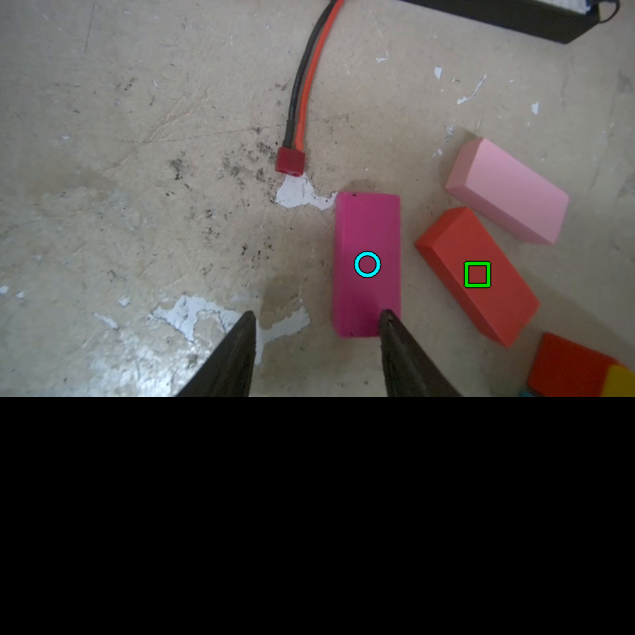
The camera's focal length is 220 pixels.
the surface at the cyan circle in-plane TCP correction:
right by 24 millimeters / up by 17 millimeters
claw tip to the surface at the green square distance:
82 millimeters
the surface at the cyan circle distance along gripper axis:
16 millimeters
